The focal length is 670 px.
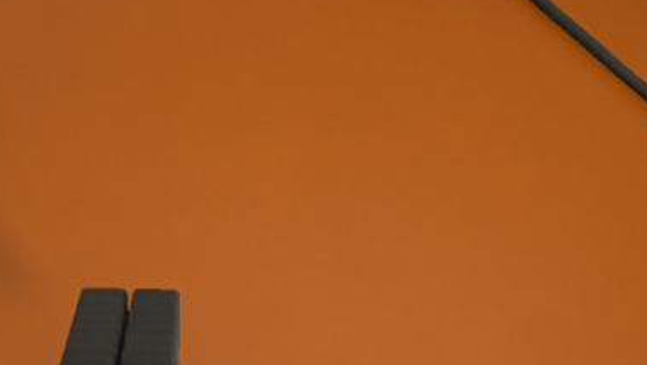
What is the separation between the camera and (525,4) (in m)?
0.229

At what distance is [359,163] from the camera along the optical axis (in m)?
0.163

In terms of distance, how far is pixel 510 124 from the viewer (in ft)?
0.618

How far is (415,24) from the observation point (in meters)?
0.202

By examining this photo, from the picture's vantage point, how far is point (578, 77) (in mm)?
214

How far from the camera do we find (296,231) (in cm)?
14.6

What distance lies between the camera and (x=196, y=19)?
0.579 feet

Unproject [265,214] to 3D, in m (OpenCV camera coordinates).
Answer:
(-0.013, 0.007, 0.147)

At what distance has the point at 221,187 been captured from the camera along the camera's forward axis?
147 millimetres

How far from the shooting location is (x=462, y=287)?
15.1 cm
